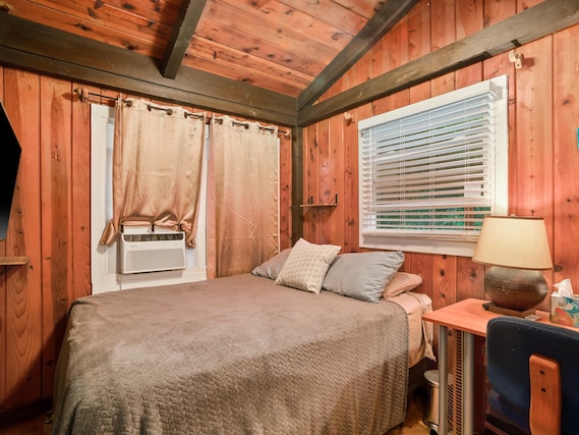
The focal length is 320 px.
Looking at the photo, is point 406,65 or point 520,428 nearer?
point 520,428

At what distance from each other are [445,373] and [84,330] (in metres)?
1.74

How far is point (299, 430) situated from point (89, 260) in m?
1.94

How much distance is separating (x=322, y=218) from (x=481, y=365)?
1.77 metres

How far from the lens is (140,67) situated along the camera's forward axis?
2463 mm

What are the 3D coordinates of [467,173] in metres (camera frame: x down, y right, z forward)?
(-0.28, 1.14, 1.98)

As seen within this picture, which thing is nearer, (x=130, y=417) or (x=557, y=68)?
(x=130, y=417)

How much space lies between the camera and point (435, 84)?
2177 millimetres

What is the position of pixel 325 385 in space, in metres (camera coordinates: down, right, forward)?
(0.75, 0.16, 1.40)

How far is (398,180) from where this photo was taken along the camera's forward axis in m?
2.42

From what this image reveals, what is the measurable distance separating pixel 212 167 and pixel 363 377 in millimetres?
2121

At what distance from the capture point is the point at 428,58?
2.15 m

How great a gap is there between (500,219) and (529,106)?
71 centimetres

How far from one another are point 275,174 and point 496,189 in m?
1.96

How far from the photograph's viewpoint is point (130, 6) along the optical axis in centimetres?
212

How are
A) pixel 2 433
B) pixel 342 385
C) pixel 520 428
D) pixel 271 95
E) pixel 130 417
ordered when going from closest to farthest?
pixel 130 417 → pixel 520 428 → pixel 342 385 → pixel 2 433 → pixel 271 95

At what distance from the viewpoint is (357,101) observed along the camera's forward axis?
2680 millimetres

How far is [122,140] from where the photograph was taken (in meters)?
2.41

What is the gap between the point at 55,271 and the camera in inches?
88.2

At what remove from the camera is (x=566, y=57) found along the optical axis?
1.57 meters

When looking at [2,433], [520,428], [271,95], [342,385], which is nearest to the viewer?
[520,428]

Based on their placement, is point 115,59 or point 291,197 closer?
point 115,59

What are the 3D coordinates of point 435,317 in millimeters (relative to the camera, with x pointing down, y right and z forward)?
(501, 734, 1559)
